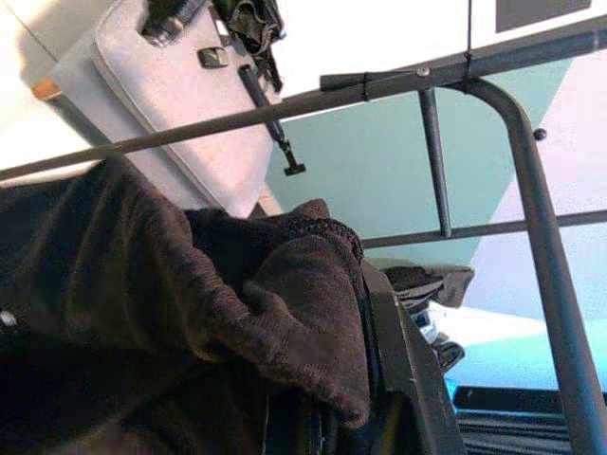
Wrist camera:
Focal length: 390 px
Looking through the camera, the cloth @ (238, 312) is about 2.8 inches away.
Between the surface at (27, 63) and the surface at (154, 95), the object deeper in the scene is the surface at (27, 63).
The distance between the lens and the surface at (99, 109) is 28.6 inches.
